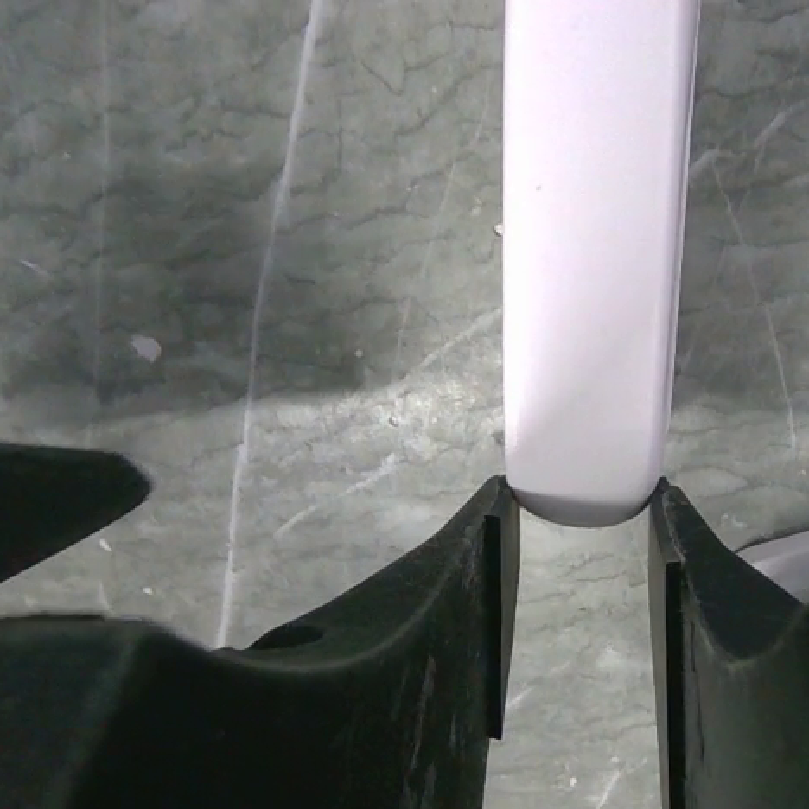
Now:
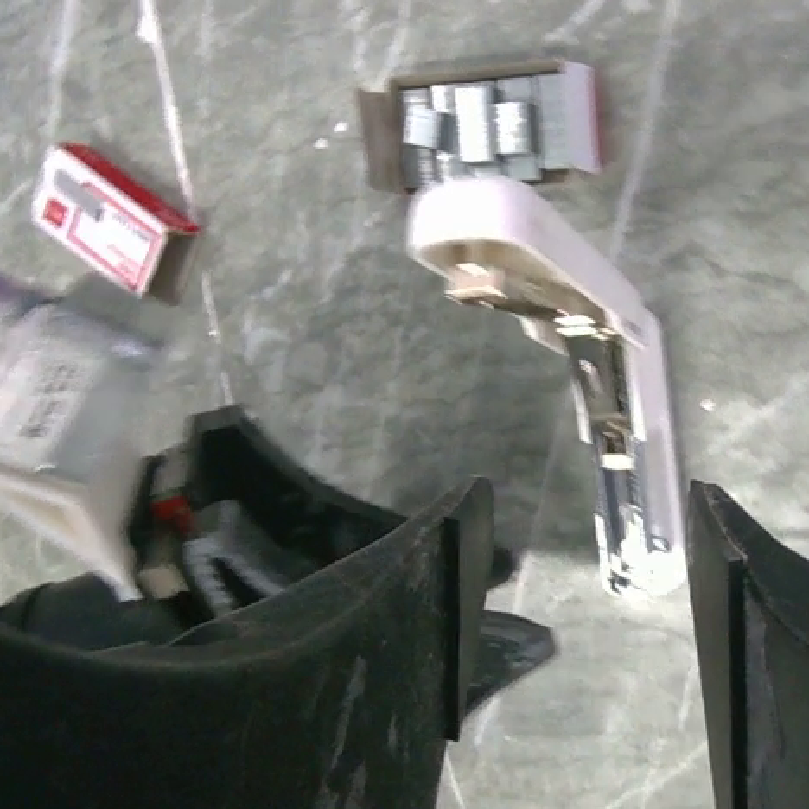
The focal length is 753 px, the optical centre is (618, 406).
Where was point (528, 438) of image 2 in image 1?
[214, 273]
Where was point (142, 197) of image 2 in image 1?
out of view
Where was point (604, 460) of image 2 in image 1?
moved
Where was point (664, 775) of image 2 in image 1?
hidden
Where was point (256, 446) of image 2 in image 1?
moved
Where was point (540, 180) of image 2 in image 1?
out of view
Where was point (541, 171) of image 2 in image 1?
out of view
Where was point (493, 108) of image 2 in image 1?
out of view
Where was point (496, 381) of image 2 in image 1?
[147, 178]
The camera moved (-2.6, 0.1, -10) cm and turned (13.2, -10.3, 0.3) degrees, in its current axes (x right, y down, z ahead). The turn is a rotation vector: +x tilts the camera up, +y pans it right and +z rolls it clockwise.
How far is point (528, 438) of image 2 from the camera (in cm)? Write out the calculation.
In image 1: (214, 273)
Lens distortion: small
Without the rotation = (214, 273) rotated by (-13.2, 10.3, -0.3) degrees = (379, 453)
Shift in x = 379 - 528 = -149 px
Pixels from centre = 379 - 618 = -239 px
Depth = (focal length * move right - pixels from centre * move ahead) / shift = (753 * (-2.6) - (-239) * (-10)) / (-149) = (-1957.8 - 2390) / (-149) = -4347.8 / (-149) = 29.2 cm
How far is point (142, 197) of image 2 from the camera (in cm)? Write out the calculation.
In image 1: out of view, so can't triangulate
Depth by eye ~ 30.9 cm
